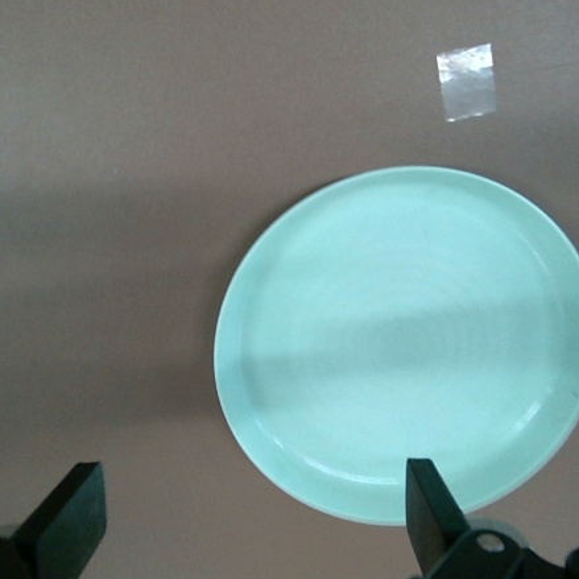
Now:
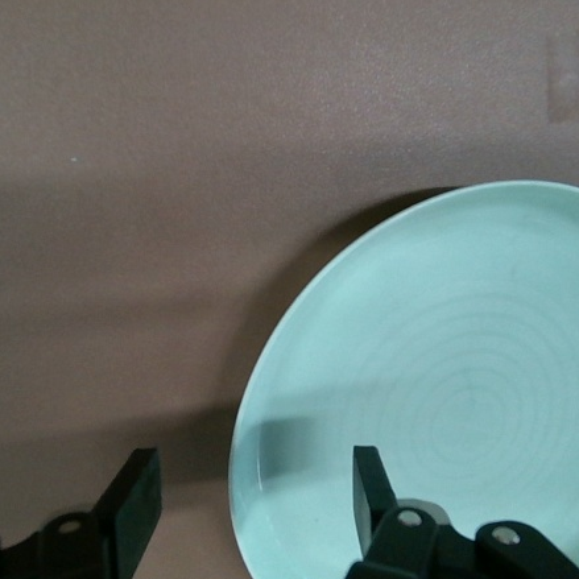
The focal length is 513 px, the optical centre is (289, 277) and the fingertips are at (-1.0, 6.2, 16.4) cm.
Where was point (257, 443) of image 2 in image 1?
[237, 370]
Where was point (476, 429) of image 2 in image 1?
[409, 352]
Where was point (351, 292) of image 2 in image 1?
[294, 254]
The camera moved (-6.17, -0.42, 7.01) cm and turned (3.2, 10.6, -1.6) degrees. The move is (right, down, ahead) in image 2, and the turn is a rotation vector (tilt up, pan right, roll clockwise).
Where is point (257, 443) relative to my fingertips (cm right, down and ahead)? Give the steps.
Same point in image 1: (237, 370)
Lens distortion: small
Corrected for the turn = (237, 370) rotated by (-3.2, -10.6, 1.6) degrees = (134, 401)
Disparity in x = 134 - 257 = -123 px
Pixels from centre = 134 - 289 = -155 px
Depth = (focal length * move right - pixels from centre * move ahead) / disparity = (513 * (-6.17) - (-155) * 7.01) / (-123) = (-3165.21 - (-1086.55)) / (-123) = -2078.66 / (-123) = 16.9 cm
Right of the camera = (x - centre x) * depth / focal length = (257 - 289) * 16.9 / 513 = -1.1 cm
Down from the camera = (y - centre y) * depth / focal length = (443 - 277) * 16.9 / 513 = 5.5 cm
From the fingertips = (right, down, depth) - fingertips = (-1.1, 5.5, 16.9) - (-1.0, 6.2, 16.4) = (-0.1, -0.7, 0.5) cm
Between the fingers? maybe
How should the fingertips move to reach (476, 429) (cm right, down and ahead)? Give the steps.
Same point in image 1: (409, 352)
Lens distortion: small
Corrected for the turn = (409, 352) rotated by (-3.2, -10.6, 1.6) degrees = (310, 381)
Disparity in x = 310 - 476 = -166 px
Pixels from centre = 310 - 289 = 21 px
Depth = (focal length * move right - pixels from centre * move ahead) / disparity = (513 * (-6.17) - 21 * 7.01) / (-166) = (-3165.21 - 147.21) / (-166) = -3312.42 / (-166) = 20.0 cm
Right of the camera = (x - centre x) * depth / focal length = (476 - 289) * 20.0 / 513 = 7.3 cm
Down from the camera = (y - centre y) * depth / focal length = (429 - 277) * 20.0 / 513 = 5.9 cm
From the fingertips = (right, down, depth) - fingertips = (7.3, 5.9, 20.0) - (-1.0, 6.2, 16.4) = (8.3, -0.3, 3.6) cm
Between the fingers? no
